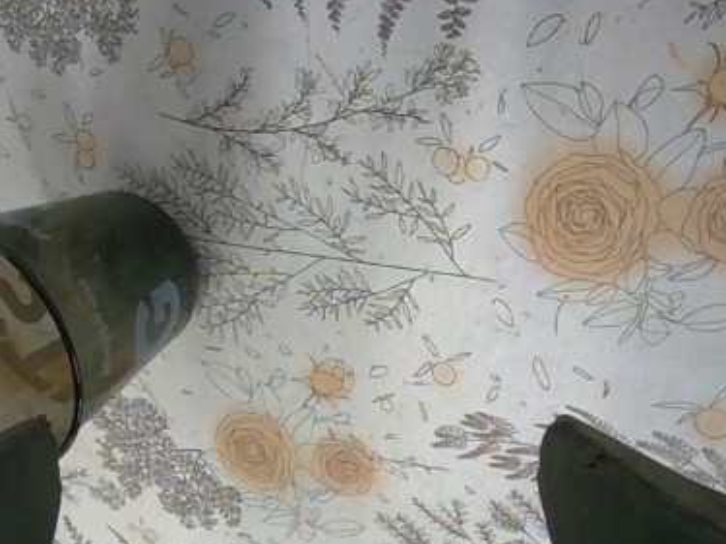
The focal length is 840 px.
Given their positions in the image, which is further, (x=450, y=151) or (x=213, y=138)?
(x=213, y=138)

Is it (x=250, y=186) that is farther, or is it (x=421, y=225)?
(x=250, y=186)

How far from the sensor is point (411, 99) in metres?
0.277

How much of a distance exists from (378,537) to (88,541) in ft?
0.568

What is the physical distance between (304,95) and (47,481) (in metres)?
0.185

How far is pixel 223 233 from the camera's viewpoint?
1.061ft

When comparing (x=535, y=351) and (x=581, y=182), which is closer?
(x=581, y=182)

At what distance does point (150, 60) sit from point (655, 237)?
187 mm

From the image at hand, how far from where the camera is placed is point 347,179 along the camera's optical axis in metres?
0.295

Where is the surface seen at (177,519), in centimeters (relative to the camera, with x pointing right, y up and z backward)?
(-8.9, -11.9, -38.8)

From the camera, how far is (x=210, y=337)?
34.3 cm

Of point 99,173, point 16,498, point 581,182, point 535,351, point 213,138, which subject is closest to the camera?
point 16,498

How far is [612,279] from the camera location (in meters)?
0.270

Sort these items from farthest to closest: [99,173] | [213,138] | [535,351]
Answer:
1. [99,173]
2. [213,138]
3. [535,351]

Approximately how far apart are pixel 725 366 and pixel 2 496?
0.222 meters

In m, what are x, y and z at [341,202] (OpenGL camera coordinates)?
(-0.008, 0.024, -0.298)

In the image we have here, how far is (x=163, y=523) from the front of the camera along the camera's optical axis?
39.3 cm

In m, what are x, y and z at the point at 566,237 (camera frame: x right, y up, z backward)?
(0.064, 0.011, -0.272)

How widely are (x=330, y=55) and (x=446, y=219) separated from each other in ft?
0.219

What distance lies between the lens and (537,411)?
0.969ft

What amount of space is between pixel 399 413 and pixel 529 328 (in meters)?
0.063

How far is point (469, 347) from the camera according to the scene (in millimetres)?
298

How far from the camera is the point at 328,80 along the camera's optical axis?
28.6 cm
